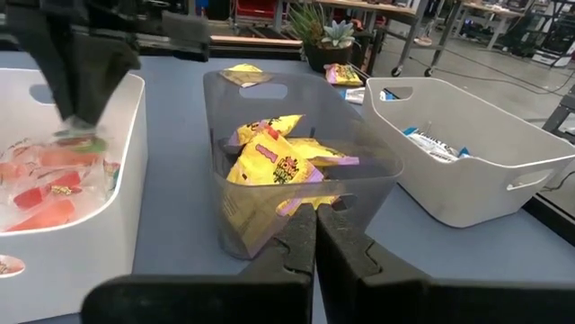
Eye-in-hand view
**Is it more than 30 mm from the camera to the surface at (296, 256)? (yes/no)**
yes

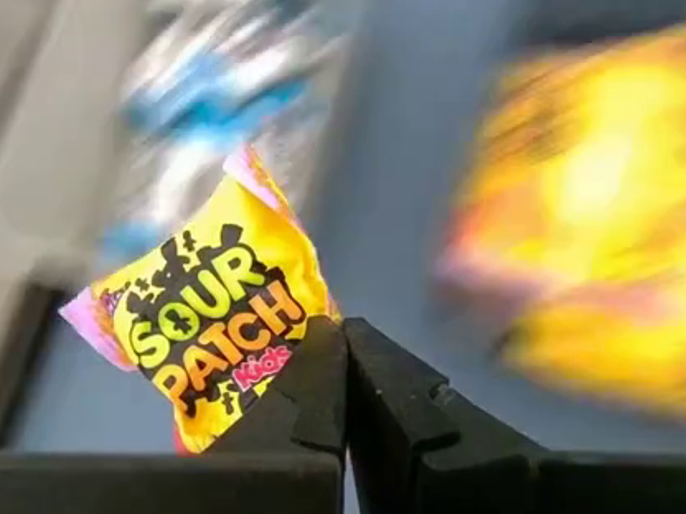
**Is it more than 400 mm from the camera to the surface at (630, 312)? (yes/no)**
no

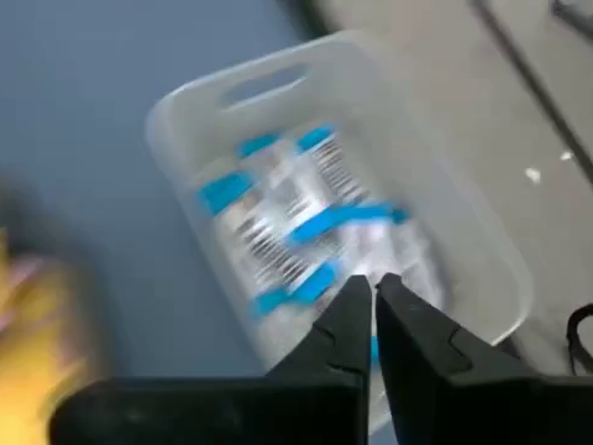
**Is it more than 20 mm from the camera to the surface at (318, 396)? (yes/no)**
yes

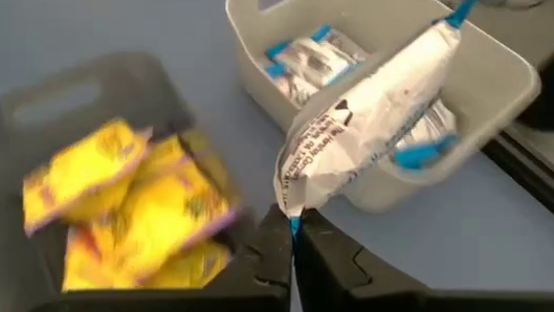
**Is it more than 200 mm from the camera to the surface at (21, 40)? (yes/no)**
yes

